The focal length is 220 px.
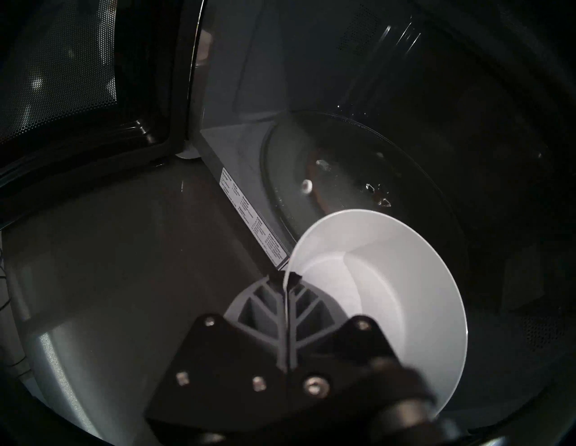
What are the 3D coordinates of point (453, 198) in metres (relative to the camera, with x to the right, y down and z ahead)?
(0.301, -0.034, 0.361)

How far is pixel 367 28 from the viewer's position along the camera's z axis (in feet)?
0.861

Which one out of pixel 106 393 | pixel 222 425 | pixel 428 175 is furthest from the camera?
pixel 428 175

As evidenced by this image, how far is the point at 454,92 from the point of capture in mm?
304

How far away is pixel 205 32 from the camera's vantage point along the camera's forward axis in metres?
0.167

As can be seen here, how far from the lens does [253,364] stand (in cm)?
5.9

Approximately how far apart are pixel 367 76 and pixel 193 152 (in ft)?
1.056

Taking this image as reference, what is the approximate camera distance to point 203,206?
0.242 metres

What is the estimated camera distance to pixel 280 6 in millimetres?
175

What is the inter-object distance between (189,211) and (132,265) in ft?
0.257

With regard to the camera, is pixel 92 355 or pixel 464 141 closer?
pixel 92 355

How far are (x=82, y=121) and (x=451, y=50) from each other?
1.617 ft

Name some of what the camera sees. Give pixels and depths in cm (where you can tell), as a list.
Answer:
- glass turntable (327, 162)
- bowl (384, 298): 16.5 cm

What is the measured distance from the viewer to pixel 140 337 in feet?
0.504

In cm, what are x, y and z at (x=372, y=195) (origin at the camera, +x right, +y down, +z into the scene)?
(11.5, -3.0, 28.2)

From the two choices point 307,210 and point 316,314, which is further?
point 307,210

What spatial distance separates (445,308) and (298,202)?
0.153m

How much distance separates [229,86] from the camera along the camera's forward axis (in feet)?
0.733
